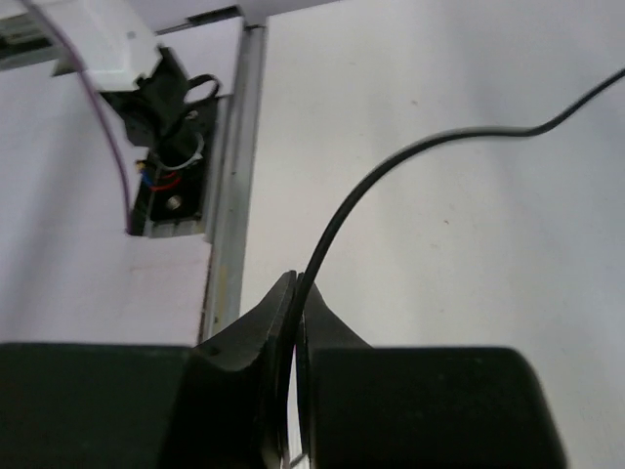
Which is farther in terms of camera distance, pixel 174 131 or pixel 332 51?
pixel 332 51

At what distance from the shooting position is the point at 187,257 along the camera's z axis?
43.2 centimetres

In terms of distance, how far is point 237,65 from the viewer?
0.570 meters

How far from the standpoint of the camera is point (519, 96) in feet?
1.439

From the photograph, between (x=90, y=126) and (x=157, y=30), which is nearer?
(x=90, y=126)

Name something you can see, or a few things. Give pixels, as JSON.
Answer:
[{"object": "cord", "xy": [410, 152]}]

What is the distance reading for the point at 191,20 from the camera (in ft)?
2.093

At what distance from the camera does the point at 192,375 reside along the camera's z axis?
1.32 inches

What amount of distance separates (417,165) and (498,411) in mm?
417

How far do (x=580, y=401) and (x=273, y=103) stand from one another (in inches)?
18.14

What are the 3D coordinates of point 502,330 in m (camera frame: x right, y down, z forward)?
(0.166, 0.079, 0.333)

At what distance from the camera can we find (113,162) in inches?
20.65

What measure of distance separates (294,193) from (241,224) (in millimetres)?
70

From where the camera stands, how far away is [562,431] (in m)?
0.292

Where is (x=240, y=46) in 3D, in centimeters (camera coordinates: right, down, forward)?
(-11.2, -30.1, 58.9)

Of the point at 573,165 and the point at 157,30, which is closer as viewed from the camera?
the point at 573,165

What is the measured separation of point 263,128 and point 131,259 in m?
0.229

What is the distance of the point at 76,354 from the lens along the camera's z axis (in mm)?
35
